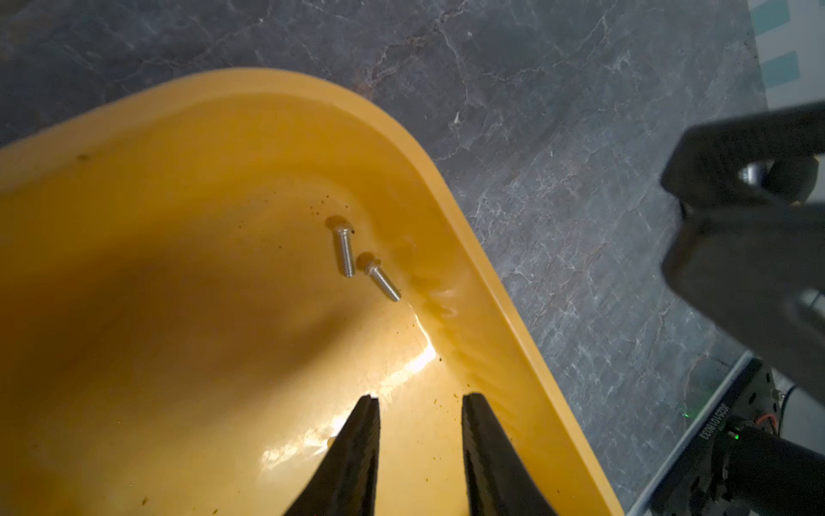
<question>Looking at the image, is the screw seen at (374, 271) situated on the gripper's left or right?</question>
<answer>Hmm, left.</answer>
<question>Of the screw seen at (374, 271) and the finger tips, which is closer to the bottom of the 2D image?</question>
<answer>The finger tips are nearer the bottom of the 2D image than the screw seen at (374, 271).</answer>
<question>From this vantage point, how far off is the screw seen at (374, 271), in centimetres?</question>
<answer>I'd estimate 14 centimetres.</answer>
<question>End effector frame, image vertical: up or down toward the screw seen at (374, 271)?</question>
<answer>The gripper should go up.</answer>
